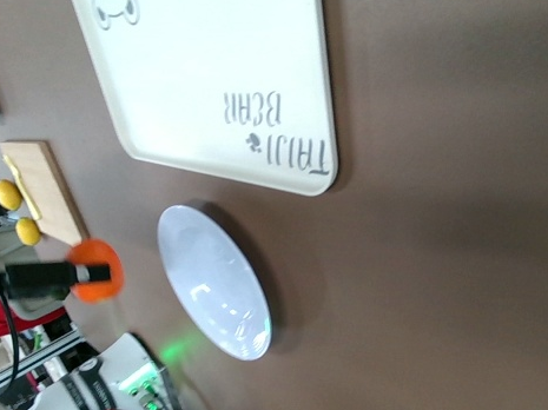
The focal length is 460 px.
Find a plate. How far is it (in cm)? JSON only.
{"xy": [211, 276], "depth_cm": 62.1}
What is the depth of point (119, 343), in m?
1.057
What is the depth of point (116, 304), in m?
1.081
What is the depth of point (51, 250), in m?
1.319
